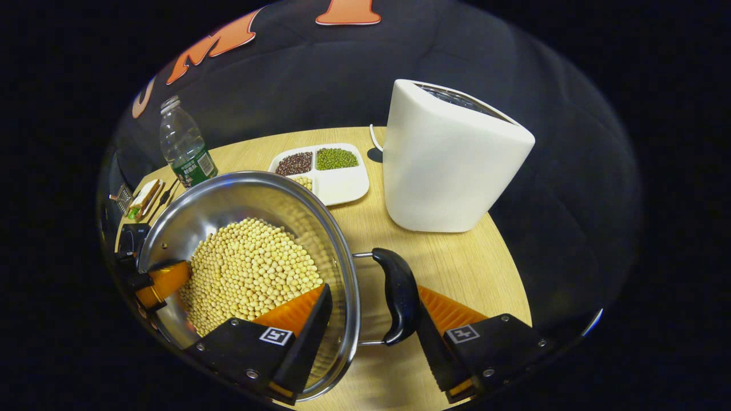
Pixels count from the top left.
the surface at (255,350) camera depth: 50 millimetres
